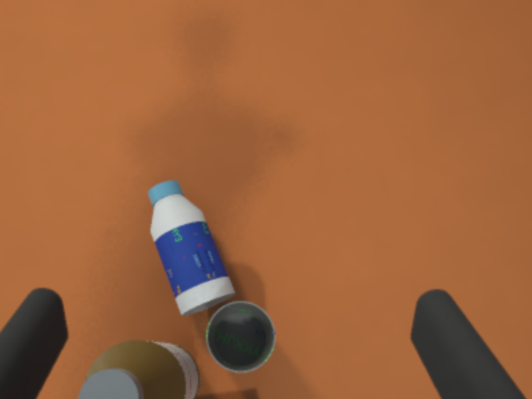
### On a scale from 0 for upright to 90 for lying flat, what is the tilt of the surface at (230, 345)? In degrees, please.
approximately 90°

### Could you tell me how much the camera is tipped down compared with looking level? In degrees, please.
approximately 72°

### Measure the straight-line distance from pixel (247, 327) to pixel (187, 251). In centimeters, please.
approximately 9.1 centimetres

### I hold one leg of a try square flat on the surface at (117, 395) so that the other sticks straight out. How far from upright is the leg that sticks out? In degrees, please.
approximately 0°

